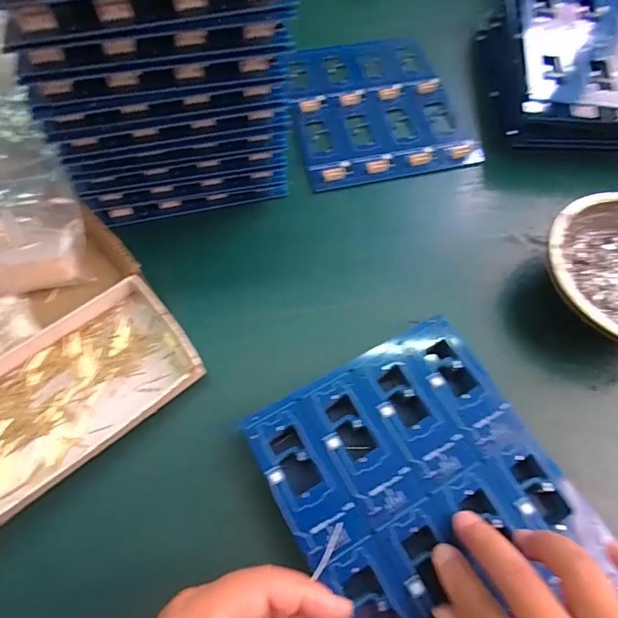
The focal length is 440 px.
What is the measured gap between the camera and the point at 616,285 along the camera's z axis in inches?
13.21

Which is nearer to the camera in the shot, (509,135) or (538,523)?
(538,523)

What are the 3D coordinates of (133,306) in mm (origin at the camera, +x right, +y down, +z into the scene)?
(-136, -2, 337)

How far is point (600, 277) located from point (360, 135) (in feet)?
0.789

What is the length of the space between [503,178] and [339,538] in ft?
1.089

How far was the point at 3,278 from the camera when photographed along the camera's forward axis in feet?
1.061

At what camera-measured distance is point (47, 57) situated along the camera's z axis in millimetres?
253

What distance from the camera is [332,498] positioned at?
26.6 cm

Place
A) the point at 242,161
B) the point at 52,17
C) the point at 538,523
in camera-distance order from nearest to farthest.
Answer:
the point at 52,17, the point at 538,523, the point at 242,161

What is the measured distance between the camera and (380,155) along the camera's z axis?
1.331 ft

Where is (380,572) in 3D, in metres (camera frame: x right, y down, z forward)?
(0.041, 0.151, 0.249)

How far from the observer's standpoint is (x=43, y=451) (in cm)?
28.7

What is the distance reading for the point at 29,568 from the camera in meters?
0.281

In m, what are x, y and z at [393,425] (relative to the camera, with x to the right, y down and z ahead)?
(0.055, 0.077, 0.286)

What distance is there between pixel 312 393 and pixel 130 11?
25.0 centimetres

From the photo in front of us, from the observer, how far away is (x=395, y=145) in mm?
413

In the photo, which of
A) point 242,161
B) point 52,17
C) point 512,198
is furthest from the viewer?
point 512,198

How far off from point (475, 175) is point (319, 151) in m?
0.145

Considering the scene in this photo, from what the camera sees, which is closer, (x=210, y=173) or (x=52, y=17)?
(x=52, y=17)

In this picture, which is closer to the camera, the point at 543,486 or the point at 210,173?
the point at 543,486

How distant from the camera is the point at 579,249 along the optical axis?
14.05 inches

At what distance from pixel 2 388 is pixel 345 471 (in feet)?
0.800

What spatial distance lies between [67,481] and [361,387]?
0.202m
